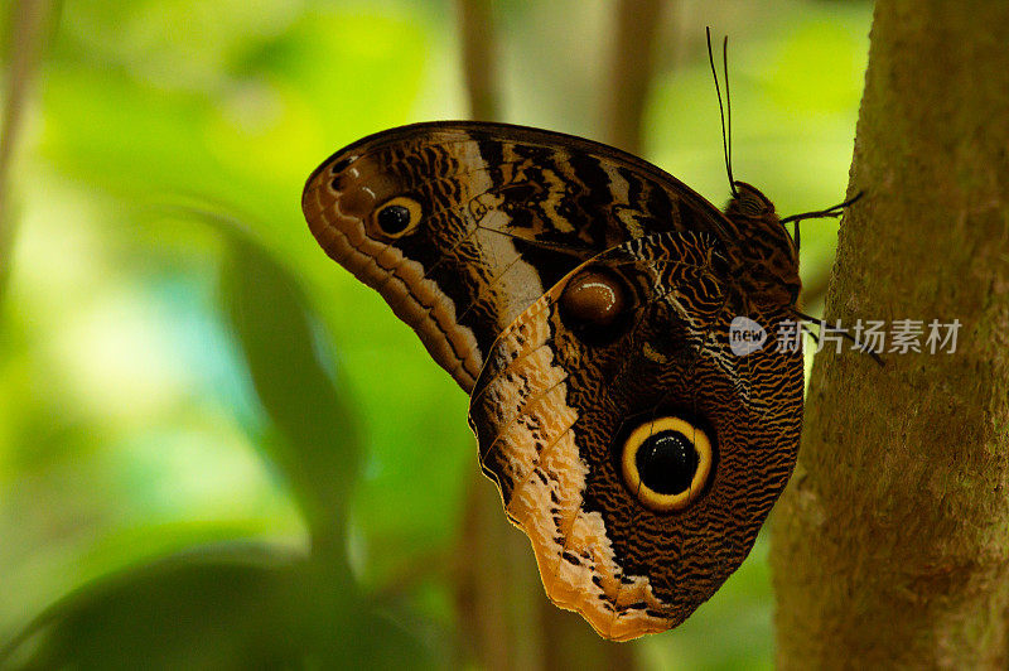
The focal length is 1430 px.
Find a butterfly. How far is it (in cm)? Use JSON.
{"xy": [589, 343], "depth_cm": 21.3}
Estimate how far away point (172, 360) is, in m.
0.307
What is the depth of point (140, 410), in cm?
31.1
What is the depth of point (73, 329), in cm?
31.3
